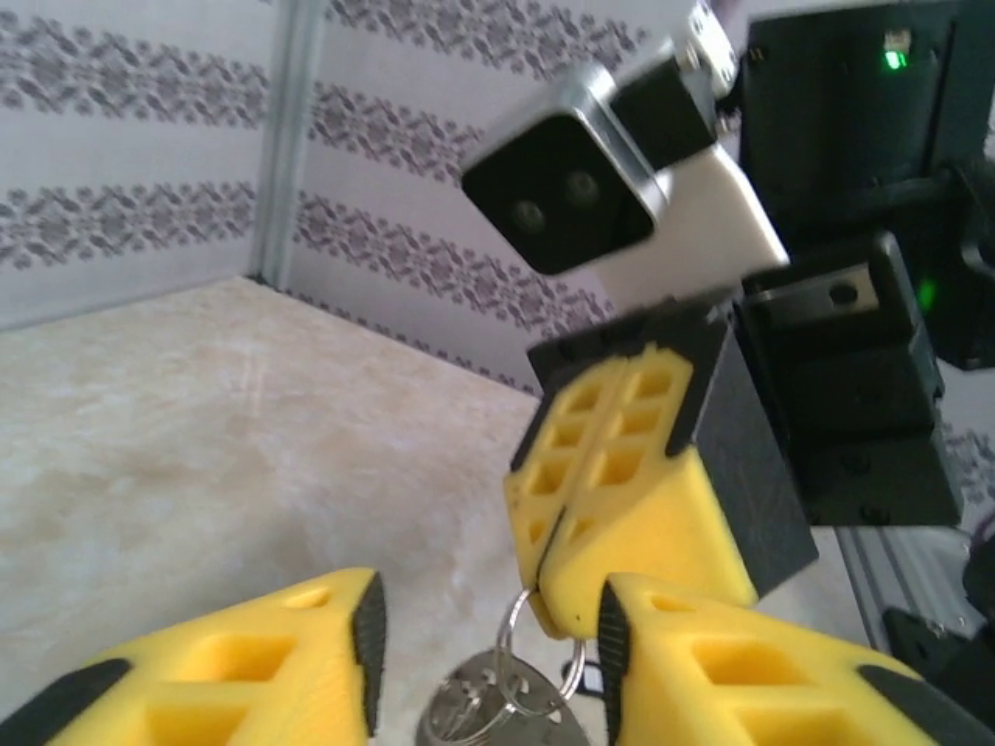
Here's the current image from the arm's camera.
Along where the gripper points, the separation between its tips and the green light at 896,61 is 12.4 cm.
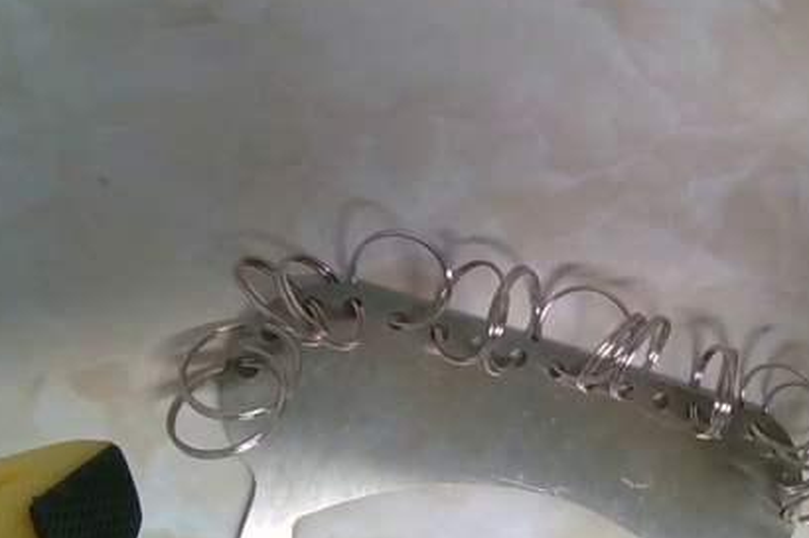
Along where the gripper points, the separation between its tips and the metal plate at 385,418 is 6.2 cm.
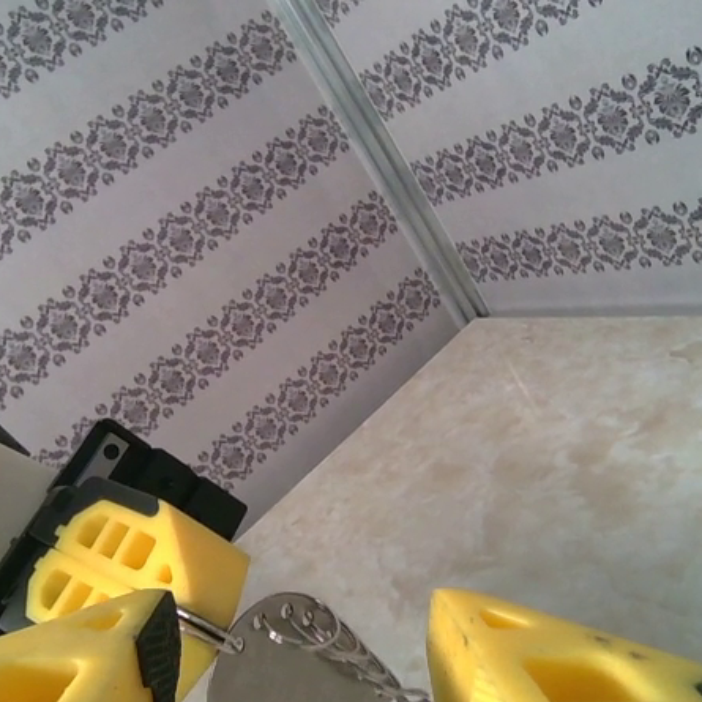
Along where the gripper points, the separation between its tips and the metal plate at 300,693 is 4.4 cm.
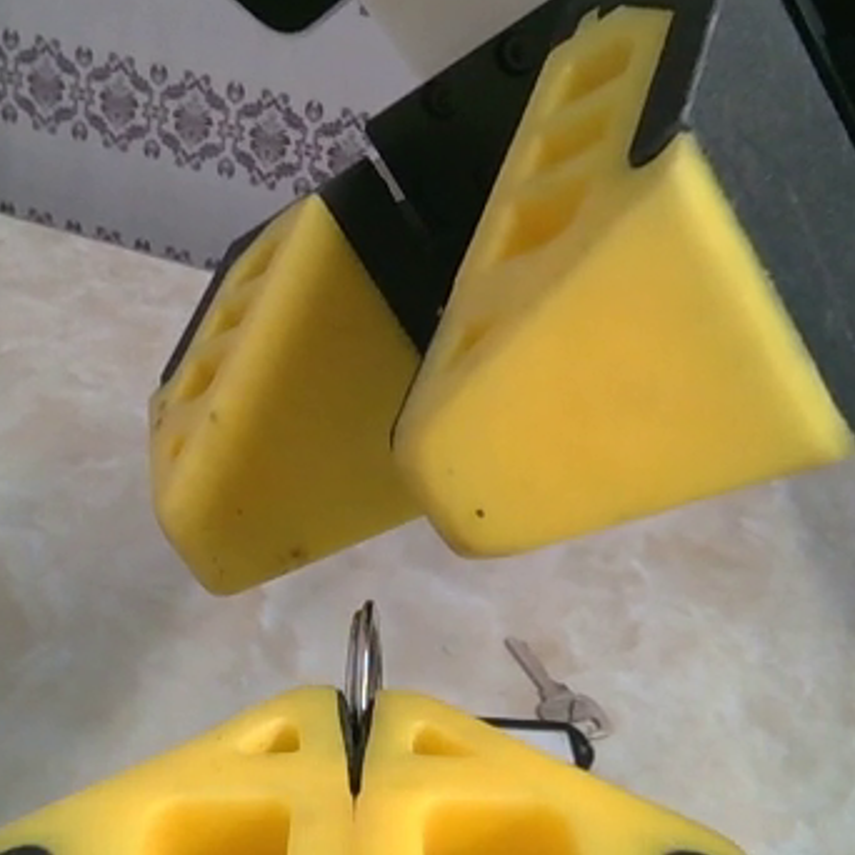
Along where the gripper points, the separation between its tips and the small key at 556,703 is 20.4 cm.
